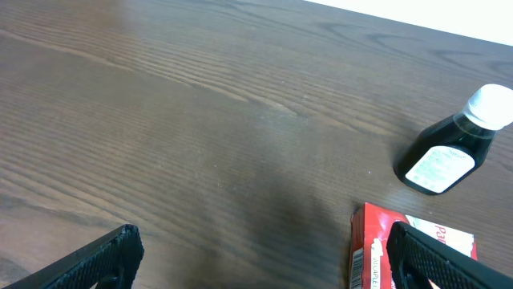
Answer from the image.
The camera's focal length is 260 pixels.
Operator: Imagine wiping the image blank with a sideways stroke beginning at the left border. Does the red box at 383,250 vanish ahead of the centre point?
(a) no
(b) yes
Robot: a
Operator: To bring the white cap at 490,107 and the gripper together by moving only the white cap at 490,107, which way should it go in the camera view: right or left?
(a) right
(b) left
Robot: b
